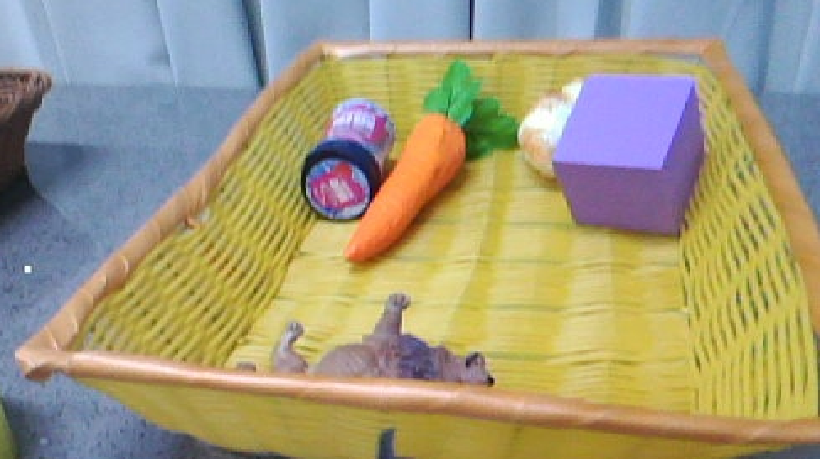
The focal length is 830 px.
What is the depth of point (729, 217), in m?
0.410
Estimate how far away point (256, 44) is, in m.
0.768
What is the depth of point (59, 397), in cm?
40.2
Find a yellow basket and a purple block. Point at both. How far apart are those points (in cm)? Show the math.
Yellow basket: pixel (649, 355), depth ≈ 38.4 cm
Purple block: pixel (628, 147), depth ≈ 43.6 cm
Difference across the image ≈ 10.6 cm
Depth difference = 43.6 − 38.4 = 5.2 cm
Distance = √(difference across the image² + depth difference²) = √(10.6² + 5.2²) = 11.8 cm
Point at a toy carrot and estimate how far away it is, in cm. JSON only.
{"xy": [465, 125], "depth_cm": 56.2}
